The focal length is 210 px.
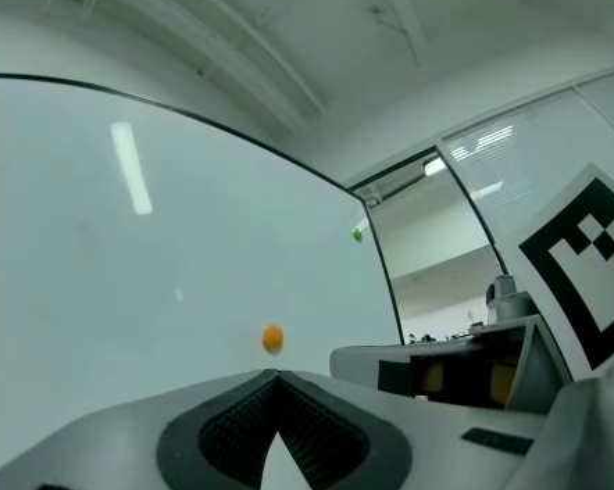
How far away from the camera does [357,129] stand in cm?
169.0

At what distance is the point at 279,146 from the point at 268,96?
1.834 feet

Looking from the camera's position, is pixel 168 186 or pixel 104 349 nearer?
pixel 104 349

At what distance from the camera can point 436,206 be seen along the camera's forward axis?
121.60 inches

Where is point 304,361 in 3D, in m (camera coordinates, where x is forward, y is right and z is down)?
(0.258, 0.001, 0.157)

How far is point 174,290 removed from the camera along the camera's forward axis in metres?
0.190

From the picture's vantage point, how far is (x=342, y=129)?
1779mm

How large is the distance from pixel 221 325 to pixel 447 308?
3.615 meters

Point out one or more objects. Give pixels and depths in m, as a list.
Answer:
- orange magnet (272, 338): 0.242 m

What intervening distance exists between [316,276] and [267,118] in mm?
2191

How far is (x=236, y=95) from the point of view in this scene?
1.736m

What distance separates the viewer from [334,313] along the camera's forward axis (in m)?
0.339

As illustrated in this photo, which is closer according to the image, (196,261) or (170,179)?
(196,261)

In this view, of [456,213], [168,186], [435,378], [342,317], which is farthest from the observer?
[456,213]

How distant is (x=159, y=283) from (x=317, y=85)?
242.4 cm

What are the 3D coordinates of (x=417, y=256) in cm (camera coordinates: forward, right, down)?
(302.3, 165.1, 14.1)

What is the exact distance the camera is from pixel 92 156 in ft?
0.593

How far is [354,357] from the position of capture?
0.378 ft
